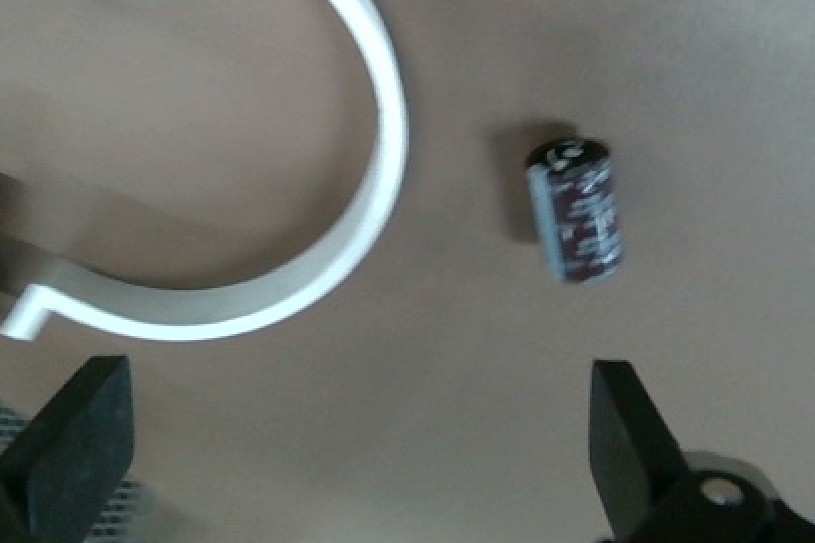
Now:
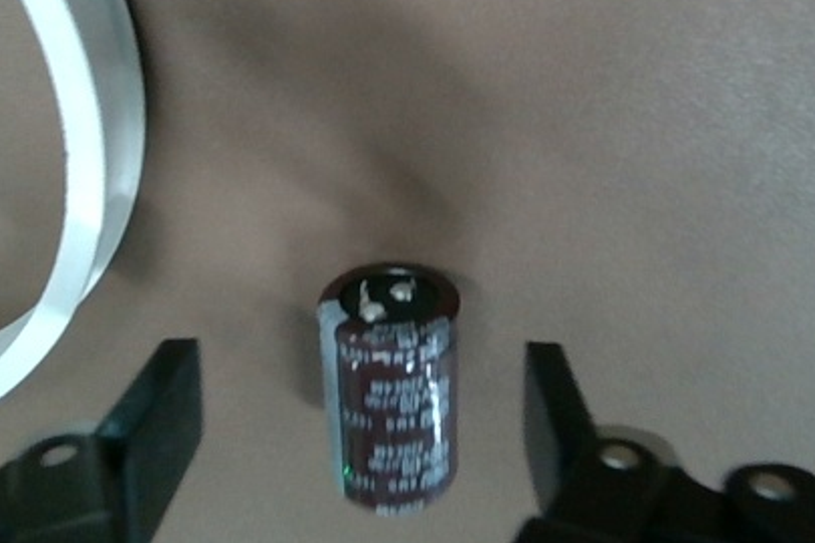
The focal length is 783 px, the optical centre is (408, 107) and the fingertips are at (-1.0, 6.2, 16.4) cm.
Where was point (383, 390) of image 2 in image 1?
[578, 206]
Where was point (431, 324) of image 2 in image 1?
[598, 162]
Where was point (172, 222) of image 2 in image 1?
[423, 141]
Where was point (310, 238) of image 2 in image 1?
[506, 135]
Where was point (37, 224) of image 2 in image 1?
[340, 164]
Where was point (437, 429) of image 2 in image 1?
[613, 222]
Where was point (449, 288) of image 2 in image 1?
[598, 144]
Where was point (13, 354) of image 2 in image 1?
[355, 246]
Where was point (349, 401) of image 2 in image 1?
[559, 218]
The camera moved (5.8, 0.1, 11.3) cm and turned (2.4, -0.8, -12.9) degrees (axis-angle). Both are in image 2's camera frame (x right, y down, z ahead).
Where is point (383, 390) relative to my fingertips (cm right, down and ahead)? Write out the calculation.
Match in image 1: (578, 206)
Lens distortion: small
Without the rotation = (578, 206) rotated by (-2.4, 0.8, 12.9) degrees = (560, 277)
Disparity in x = 560 - 383 = 177 px
Pixels from centre = 560 - 408 = 152 px
Depth = (focal length · move right - pixels from centre · move ahead) / disparity = (783 · 5.8 - 152 · 11.3) / 177 = (4541.4 - 1717.6) / 177 = 2823.8 / 177 = 16.0 cm
Right of the camera = (x - centre x) · depth / focal length = (383 - 408) · 16.0 / 783 = -0.5 cm
Down from the camera = (y - centre y) · depth / focal length = (390 - 107) · 16.0 / 783 = 5.8 cm
Offset = (right, down, depth) - fingertips = (-0.5, 5.8, 16.0) - (-1.0, 6.2, 16.4) = (0.5, -0.4, -0.4) cm
If I closed now, would that point be between the fingertips? yes
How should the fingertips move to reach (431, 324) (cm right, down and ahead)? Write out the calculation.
Match in image 1: (598, 162)
Lens distortion: small
Without the rotation = (598, 162) rotated by (-2.4, 0.8, 12.9) degrees = (590, 238)
Disparity in x = 590 - 431 = 159 px
Pixels from centre = 590 - 408 = 182 px
Depth = (focal length · move right - pixels from centre · move ahead) / disparity = (783 · 5.8 - 182 · 11.3) / 159 = (4541.4 - 2056.6) / 159 = 2484.8 / 159 = 15.6 cm
Right of the camera = (x - centre x) · depth / focal length = (431 - 408) · 15.6 / 783 = 0.5 cm
Down from the camera = (y - centre y) · depth / focal length = (324 - 107) · 15.6 / 783 = 4.3 cm
Offset = (right, down, depth) - fingertips = (0.5, 4.3, 15.6) - (-1.0, 6.2, 16.4) = (1.5, -1.9, -0.8) cm
If I closed now, would that point be between the fingertips? no
